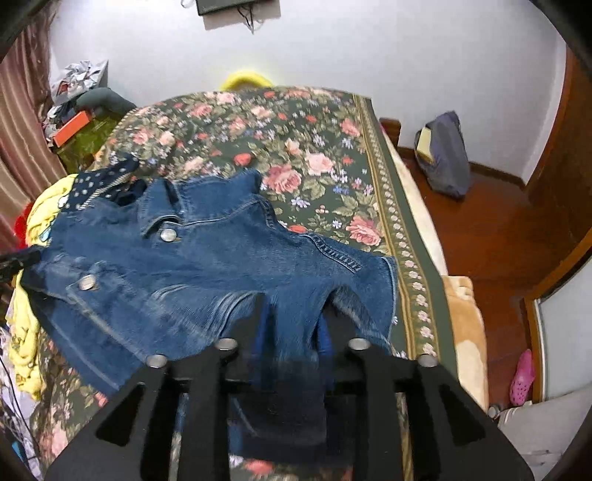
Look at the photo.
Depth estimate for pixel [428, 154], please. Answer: 0.976 meters.
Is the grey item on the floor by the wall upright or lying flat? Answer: It is upright, leaning near the wall.
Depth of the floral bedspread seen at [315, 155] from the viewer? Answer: 0.396 meters.
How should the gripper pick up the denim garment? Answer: Pinch a fabric fold and lift slowly.
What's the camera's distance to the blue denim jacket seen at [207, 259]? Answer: 0.226 meters.
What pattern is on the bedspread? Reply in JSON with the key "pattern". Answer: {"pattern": "floral"}
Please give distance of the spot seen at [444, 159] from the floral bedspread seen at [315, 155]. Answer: 0.986 meters.
